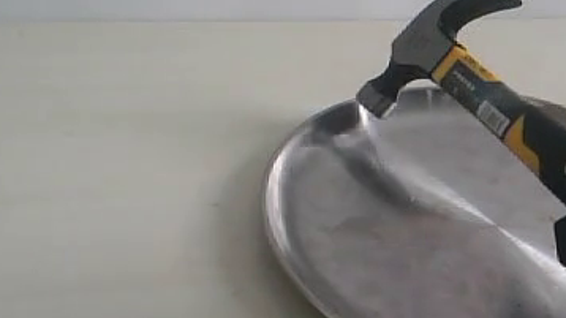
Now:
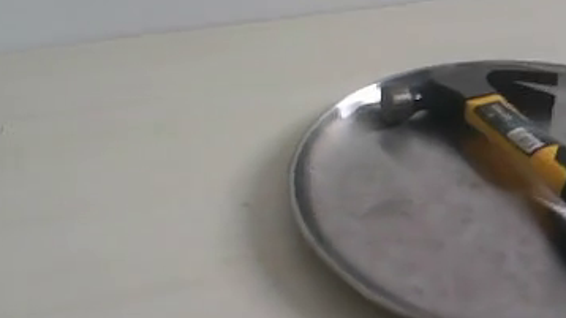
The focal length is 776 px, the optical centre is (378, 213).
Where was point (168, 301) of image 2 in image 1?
[123, 298]
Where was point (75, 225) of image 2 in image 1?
[36, 209]
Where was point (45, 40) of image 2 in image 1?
[25, 13]
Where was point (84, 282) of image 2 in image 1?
[39, 270]
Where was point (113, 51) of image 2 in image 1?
[94, 32]
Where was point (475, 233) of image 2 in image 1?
[440, 260]
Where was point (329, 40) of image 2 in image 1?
[316, 46]
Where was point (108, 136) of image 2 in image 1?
[80, 120]
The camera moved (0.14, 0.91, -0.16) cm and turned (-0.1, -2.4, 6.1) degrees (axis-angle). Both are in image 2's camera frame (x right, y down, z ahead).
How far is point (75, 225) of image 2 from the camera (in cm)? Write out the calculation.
Match in image 1: (36, 209)
Lens distortion: small
Corrected for the turn = (36, 209) rotated by (0.1, 2.4, -6.1) degrees = (75, 242)
Parallax in y = 242 − 225 = 17 px
Pixels from centre = 242 − 213 = 29 px
Depth = (focal length × move down − pixels from centre × move ahead) ÷ parallax = (776 × 0.91 − 29 × (-0.16)) ÷ 17 = (706.16 − (-4.64)) ÷ 17 = 710.8 ÷ 17 = 41.8 cm
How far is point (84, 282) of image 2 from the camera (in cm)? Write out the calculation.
Match in image 1: (39, 270)
Lens distortion: small
Corrected for the turn = (39, 270) rotated by (0.1, 2.4, -6.1) degrees = (85, 301)
Parallax in y = 301 − 282 = 19 px
Pixels from centre = 301 − 213 = 88 px
Depth = (focal length × move down − pixels from centre × move ahead) ÷ parallax = (776 × 0.91 − 88 × (-0.16)) ÷ 19 = (706.16 − (-14.08)) ÷ 19 = 720.24 ÷ 19 = 37.9 cm
